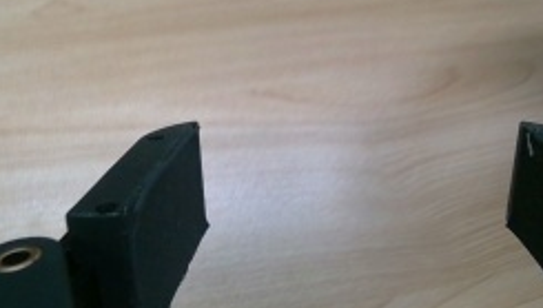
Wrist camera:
please estimate depth for point column 127, row 78
Answer in a sentence.
Answer: By my estimate, point column 127, row 78 is 0.205 metres from the camera.
In terms of distance to the camera, which is greater: point column 393, row 249 or point column 360, row 91? Answer in a sentence.
Answer: Given point column 393, row 249 and point column 360, row 91, the farther one from the lens is point column 360, row 91.
how about point column 453, row 240, is it farther than 0.1 metres from the camera
Yes or no?
Answer: Yes
Judging from the image, how far is point column 395, row 169 from point column 393, row 249? Answer in a sentence.
Answer: The 3D distance between point column 395, row 169 and point column 393, row 249 comes to 0.034 metres.
Depth estimate for point column 114, row 129, please. Answer in a sentence.
Answer: The distance between the lens and point column 114, row 129 is 0.194 metres.
Estimate depth: point column 395, row 169. Answer in a sentence.
Answer: Measured from the camera, point column 395, row 169 is 0.197 metres away.
Guess how far point column 238, row 160 is from the lens. Answer in a sentence.
Answer: From the viewpoint of this photo, point column 238, row 160 is 0.193 metres away.
